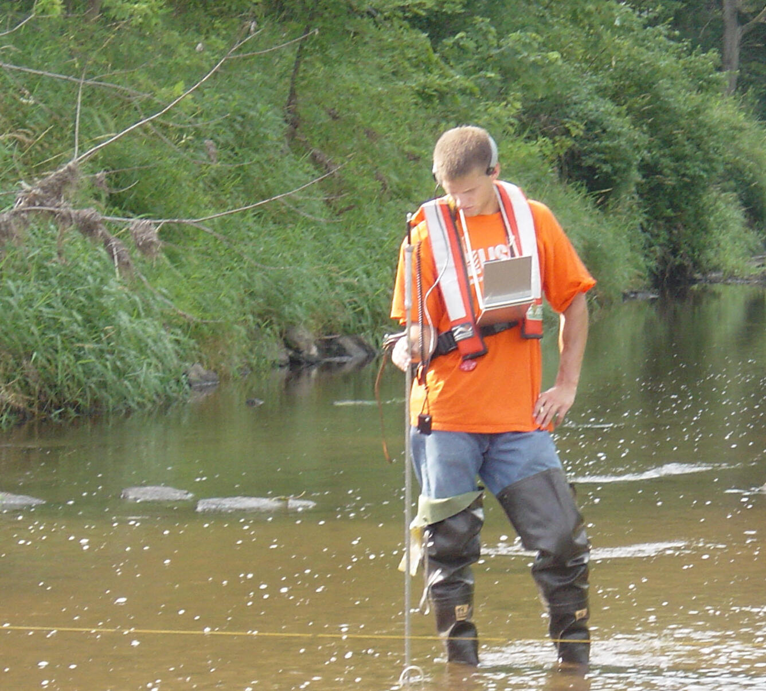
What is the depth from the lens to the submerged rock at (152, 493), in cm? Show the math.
Opposite edges: (120, 495), (192, 493)
Actual size across the view ≈ 36.7 cm
Size in the image = √((192 - 120)² + (495 - 493)²) = 72 px
Focal length ≈ 2890 px
Depth = focal length × actual size / size in the image = 2890 × 36.7 / 72 = 1473.1 cm
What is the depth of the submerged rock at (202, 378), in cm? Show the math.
Opposite edges: (185, 376), (218, 376)
Actual size across the view ≈ 29.8 cm
Size in the image = 218 - 185 = 33 px
Depth = focal length × actual size / size in the image = 2890 × 29.8 / 33 = 2609.8 cm
